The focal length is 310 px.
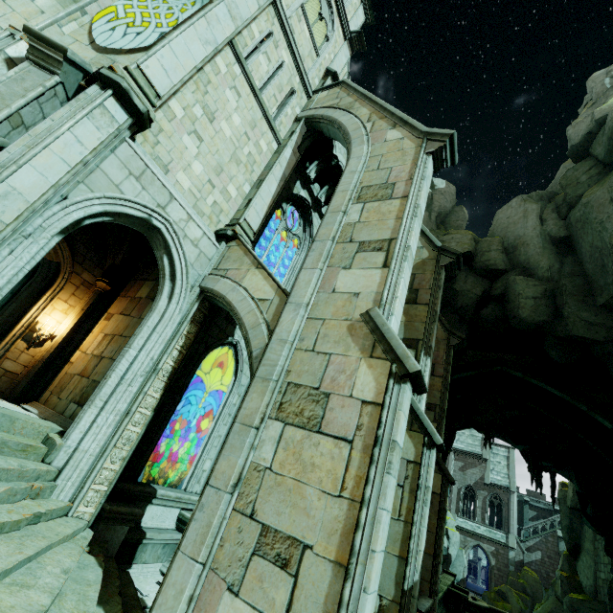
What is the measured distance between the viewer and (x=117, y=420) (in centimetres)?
652

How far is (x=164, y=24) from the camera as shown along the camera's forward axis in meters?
7.46

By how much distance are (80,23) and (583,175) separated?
62.5 feet

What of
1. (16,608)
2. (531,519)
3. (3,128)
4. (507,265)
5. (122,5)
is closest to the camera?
(16,608)

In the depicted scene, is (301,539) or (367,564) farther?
(301,539)

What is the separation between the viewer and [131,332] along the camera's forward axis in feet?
31.4

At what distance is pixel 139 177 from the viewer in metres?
6.78

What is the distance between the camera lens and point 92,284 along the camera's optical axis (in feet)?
36.9

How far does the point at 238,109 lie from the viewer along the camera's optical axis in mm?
9750

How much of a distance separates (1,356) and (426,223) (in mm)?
21217

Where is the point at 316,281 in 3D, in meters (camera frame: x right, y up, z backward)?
(0.21, 0.54, -6.48)

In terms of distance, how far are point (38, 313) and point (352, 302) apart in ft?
34.1

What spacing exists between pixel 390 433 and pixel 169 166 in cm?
792

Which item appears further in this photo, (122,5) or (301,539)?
(122,5)

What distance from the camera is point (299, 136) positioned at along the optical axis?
1188 centimetres

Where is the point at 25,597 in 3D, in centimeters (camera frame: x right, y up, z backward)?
(-319, -330, -347)

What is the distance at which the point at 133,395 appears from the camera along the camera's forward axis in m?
6.80

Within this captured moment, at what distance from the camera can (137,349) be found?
7.13 metres

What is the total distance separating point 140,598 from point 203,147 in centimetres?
1056

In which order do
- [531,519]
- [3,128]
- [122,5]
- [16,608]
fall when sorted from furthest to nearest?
[531,519] > [122,5] > [3,128] > [16,608]

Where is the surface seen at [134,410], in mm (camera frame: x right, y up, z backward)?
(-3751, -2267, -6688)

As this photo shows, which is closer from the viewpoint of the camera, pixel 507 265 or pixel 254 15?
pixel 254 15

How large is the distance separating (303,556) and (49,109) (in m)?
8.67
